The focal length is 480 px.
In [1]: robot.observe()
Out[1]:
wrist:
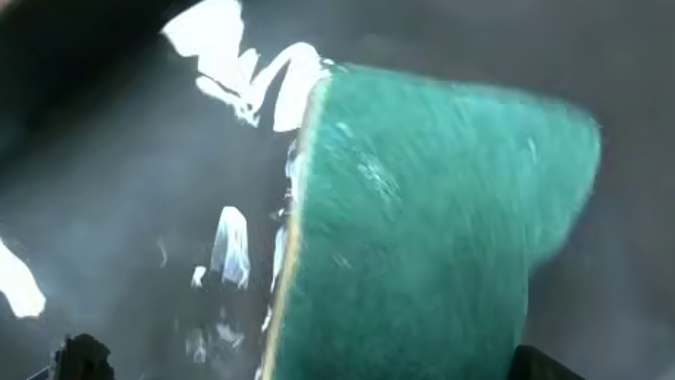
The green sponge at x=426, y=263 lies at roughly 3.5 inches from the camera.
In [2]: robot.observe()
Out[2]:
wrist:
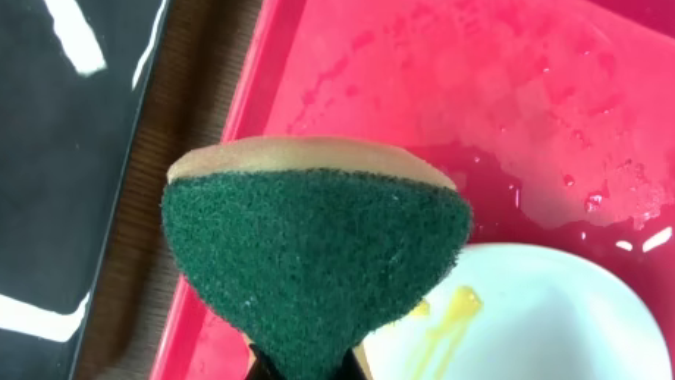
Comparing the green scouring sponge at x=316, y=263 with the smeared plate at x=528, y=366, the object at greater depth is the smeared plate.
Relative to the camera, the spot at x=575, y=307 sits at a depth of 7.9 inches.
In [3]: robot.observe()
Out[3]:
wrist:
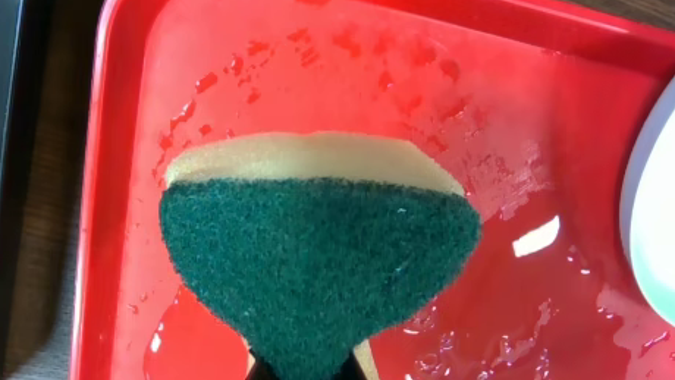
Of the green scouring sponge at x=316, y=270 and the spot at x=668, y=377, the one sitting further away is the spot at x=668, y=377.
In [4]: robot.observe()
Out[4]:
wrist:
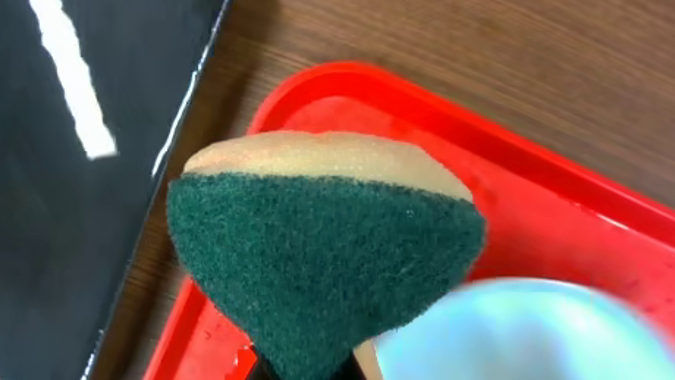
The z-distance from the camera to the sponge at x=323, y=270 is 2.9 inches.
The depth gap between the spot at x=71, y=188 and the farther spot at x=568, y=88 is 1.7 inches.
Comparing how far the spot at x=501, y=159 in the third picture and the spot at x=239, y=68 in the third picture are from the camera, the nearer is the spot at x=239, y=68 in the third picture.
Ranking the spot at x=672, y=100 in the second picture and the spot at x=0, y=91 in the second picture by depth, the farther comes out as the spot at x=672, y=100 in the second picture.
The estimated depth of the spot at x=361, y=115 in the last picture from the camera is 9.6 inches.
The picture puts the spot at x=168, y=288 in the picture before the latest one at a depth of 7.8 inches.
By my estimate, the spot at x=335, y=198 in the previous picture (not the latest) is 2.8 inches from the camera.
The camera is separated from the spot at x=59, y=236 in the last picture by 8.8 inches.
